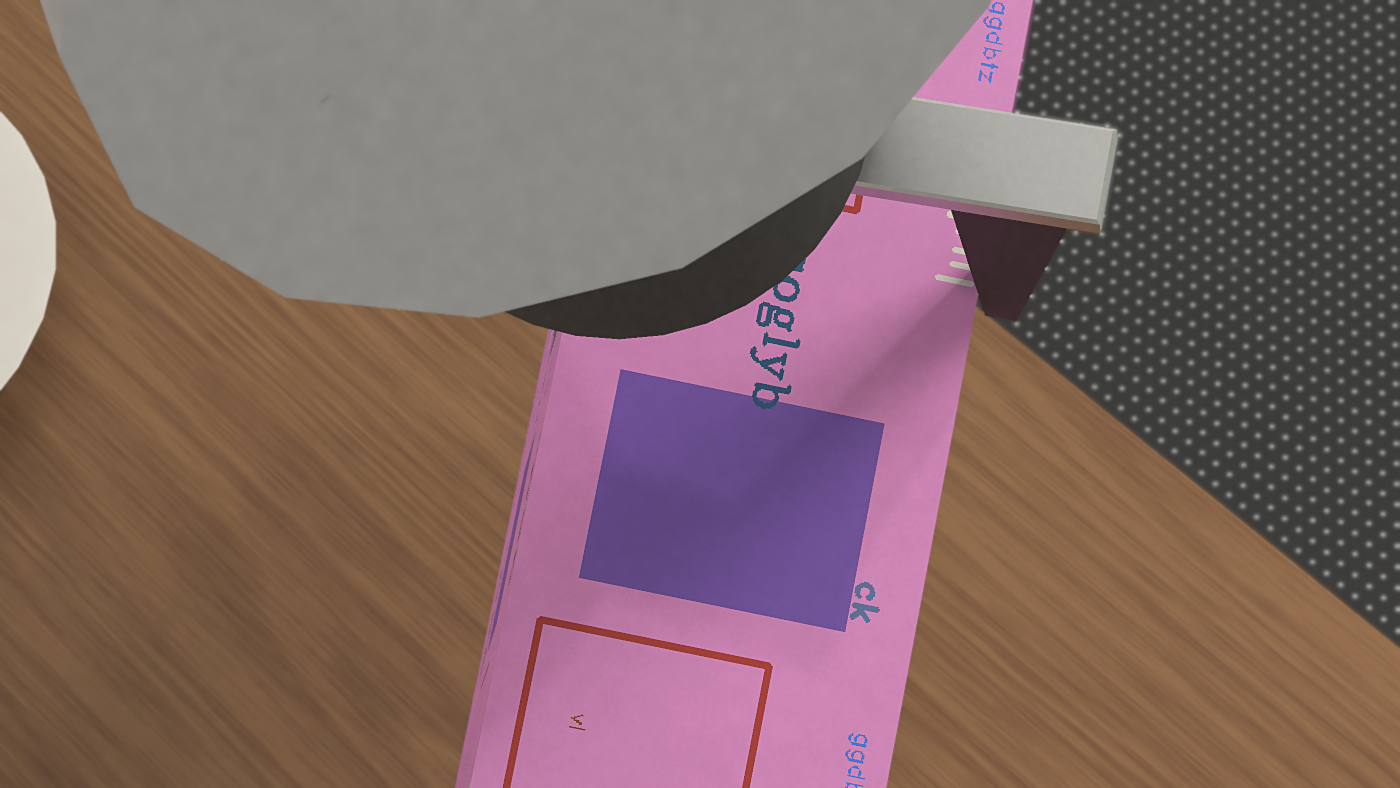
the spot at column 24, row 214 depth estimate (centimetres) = 108
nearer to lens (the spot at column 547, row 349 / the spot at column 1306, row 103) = spot at column 547, row 349
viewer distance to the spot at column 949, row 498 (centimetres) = 104
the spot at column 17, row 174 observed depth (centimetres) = 109
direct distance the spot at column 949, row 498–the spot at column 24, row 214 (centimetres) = 22
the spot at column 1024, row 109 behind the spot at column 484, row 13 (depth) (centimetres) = 187
